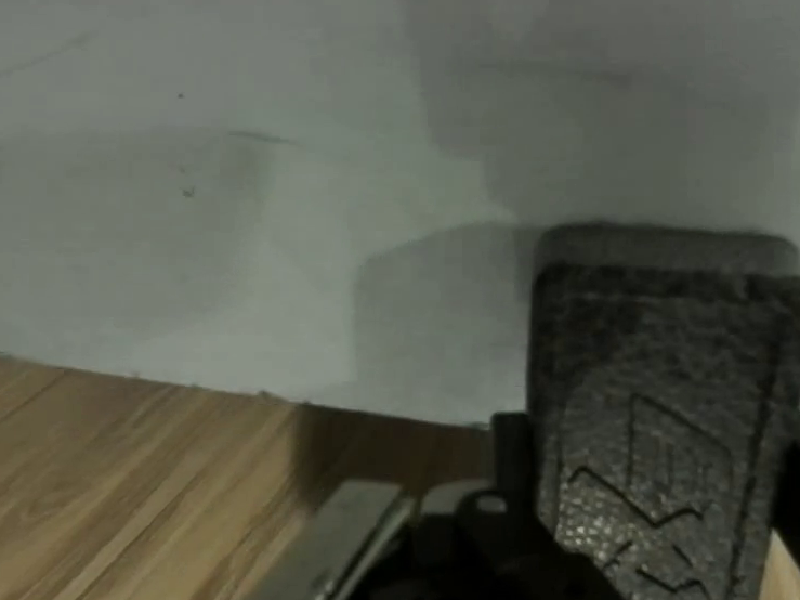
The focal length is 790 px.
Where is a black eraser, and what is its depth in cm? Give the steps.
Location: (678, 336)
Endpoints: (529, 419), (787, 437)
Size in pixels = sqrt((787 - 529)^2 + (437 - 419)^2) = 259 px
Real size ≈ 4.3 cm
Distance = focal length * real size / size in pixels = 790 * 4.3 / 259 = 13.1 cm
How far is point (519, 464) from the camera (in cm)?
13.8
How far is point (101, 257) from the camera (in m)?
0.205
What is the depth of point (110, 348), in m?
0.215
